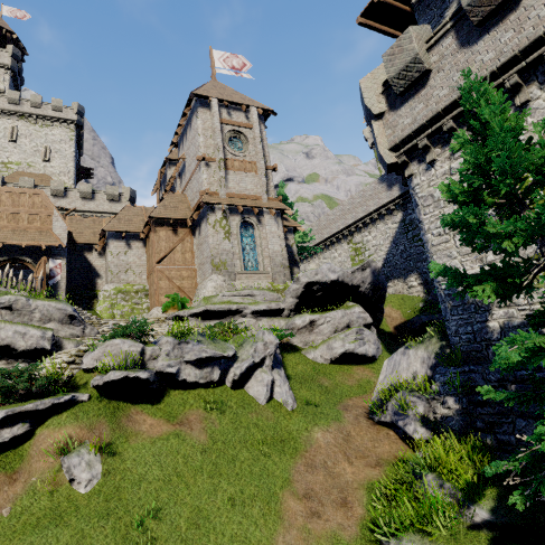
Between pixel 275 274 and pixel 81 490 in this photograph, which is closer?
pixel 81 490

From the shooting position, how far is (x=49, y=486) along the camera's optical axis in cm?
909

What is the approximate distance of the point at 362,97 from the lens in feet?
49.5

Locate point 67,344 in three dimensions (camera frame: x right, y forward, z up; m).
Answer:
(-9.98, 16.76, -3.46)

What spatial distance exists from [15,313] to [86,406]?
329 inches

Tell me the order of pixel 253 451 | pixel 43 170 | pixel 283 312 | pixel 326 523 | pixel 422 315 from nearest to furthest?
pixel 326 523 < pixel 253 451 < pixel 283 312 < pixel 422 315 < pixel 43 170

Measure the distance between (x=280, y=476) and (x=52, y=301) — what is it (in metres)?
13.6

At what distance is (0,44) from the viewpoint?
52074mm

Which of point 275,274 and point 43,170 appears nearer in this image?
point 275,274

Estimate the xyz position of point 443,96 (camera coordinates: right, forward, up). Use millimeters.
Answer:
(5636, 12212, 5859)

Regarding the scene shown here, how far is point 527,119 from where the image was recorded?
34.4 feet

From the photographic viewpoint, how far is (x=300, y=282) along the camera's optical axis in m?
21.5

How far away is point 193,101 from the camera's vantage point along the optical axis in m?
27.4

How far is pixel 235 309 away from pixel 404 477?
1281 centimetres

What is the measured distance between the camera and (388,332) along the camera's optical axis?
25760mm

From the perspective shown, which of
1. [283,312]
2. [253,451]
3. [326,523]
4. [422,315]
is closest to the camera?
[326,523]

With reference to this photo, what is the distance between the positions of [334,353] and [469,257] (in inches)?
353

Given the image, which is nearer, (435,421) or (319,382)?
(435,421)

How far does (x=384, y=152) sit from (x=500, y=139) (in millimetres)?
7749

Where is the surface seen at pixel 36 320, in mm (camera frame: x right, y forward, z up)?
(-11467, 16548, -2315)

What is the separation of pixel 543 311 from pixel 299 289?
1397 centimetres

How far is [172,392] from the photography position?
43.1ft

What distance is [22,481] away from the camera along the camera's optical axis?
8977 mm
